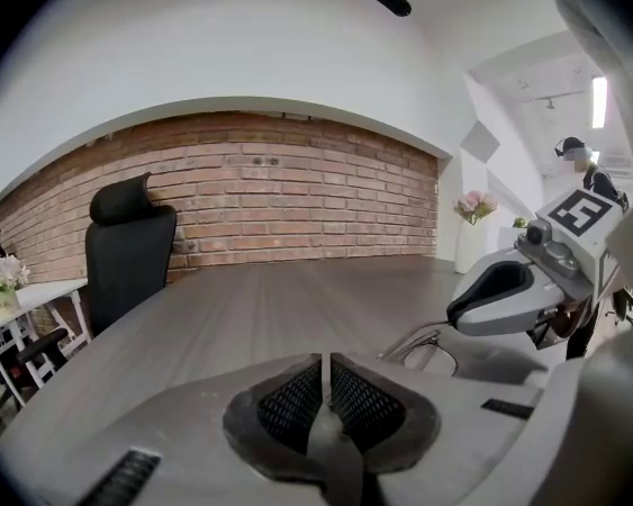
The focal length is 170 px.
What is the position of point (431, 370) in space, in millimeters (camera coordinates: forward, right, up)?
(128, 117, -120)

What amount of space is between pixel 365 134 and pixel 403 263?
72.7 cm

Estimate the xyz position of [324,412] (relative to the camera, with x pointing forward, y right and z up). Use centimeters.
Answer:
(11.3, 0.5, -13.9)

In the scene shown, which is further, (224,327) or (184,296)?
(184,296)

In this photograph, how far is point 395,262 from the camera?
0.714 metres

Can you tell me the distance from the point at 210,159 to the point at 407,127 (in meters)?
0.975

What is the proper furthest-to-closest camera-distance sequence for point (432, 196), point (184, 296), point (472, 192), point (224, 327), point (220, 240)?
point (432, 196), point (220, 240), point (472, 192), point (184, 296), point (224, 327)

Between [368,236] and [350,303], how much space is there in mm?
645

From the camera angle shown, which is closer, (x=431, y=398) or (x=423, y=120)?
(x=431, y=398)

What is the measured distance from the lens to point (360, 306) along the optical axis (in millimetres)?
292

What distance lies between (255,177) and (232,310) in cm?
61.5

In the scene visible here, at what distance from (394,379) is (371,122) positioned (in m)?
0.972

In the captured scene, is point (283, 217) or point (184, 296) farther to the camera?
point (283, 217)

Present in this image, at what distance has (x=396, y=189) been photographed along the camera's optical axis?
2.992 feet

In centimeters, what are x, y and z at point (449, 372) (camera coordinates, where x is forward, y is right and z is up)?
(11.8, 13.3, -12.0)

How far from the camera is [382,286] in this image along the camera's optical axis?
0.404 meters

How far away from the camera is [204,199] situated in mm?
647

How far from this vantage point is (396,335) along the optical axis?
195mm

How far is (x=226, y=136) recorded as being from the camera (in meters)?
0.639

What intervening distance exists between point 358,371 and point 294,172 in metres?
0.805

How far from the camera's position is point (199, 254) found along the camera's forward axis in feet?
2.174

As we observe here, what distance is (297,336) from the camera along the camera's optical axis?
20.7 centimetres

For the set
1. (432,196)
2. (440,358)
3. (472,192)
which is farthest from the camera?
(432,196)
